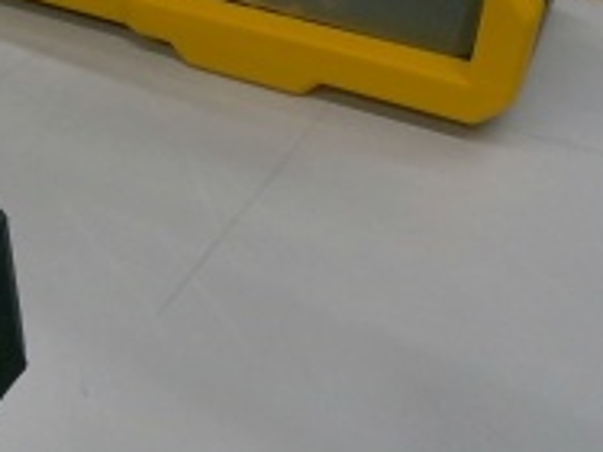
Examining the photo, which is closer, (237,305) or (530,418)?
(530,418)

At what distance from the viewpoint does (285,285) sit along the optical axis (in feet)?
0.65

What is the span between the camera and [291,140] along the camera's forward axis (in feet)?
0.82

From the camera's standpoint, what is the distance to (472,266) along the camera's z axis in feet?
0.68

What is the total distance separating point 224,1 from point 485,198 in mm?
126

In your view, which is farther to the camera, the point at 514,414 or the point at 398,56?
the point at 398,56

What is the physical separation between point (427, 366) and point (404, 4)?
0.421 feet

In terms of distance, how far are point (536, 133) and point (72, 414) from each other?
0.19 metres

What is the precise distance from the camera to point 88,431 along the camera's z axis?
16.0 centimetres

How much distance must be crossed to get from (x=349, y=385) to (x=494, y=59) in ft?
0.39

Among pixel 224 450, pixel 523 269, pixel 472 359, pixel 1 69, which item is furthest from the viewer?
pixel 1 69

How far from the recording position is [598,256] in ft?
0.69

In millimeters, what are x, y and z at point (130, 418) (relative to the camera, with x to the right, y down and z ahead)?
(-40, 45, 163)

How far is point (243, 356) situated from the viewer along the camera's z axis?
0.18m

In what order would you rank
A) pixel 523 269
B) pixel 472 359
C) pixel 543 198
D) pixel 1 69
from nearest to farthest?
pixel 472 359 → pixel 523 269 → pixel 543 198 → pixel 1 69

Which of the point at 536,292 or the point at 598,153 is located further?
the point at 598,153

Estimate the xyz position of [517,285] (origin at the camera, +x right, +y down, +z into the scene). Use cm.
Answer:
(6.2, 1.7, 20.2)

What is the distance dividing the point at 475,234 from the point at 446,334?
43 mm

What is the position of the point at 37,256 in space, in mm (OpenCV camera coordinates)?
(-75, 9, 200)

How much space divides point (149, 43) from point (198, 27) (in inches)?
1.47

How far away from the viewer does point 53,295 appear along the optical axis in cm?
19.0

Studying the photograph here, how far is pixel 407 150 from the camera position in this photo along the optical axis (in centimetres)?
24.9

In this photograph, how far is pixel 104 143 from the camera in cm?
24.2
